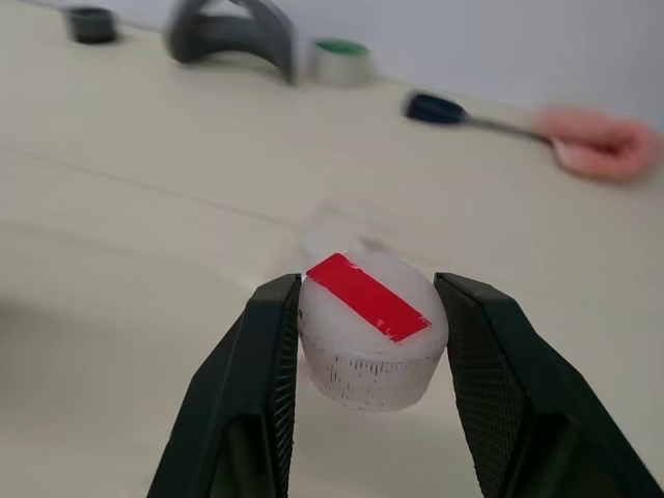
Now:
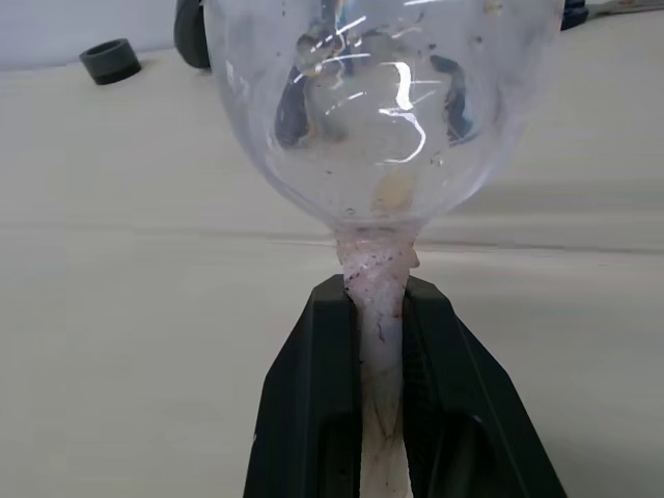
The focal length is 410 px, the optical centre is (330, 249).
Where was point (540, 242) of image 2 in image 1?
hidden
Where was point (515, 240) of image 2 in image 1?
hidden
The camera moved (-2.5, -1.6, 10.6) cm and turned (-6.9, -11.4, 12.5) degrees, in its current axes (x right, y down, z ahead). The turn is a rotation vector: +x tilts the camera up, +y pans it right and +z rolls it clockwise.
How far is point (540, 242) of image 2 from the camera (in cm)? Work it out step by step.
In image 1: hidden, so can't triangulate
Depth ≈ 17.8 cm
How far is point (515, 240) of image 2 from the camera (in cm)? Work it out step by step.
In image 1: hidden, so can't triangulate
Depth ≈ 18.0 cm
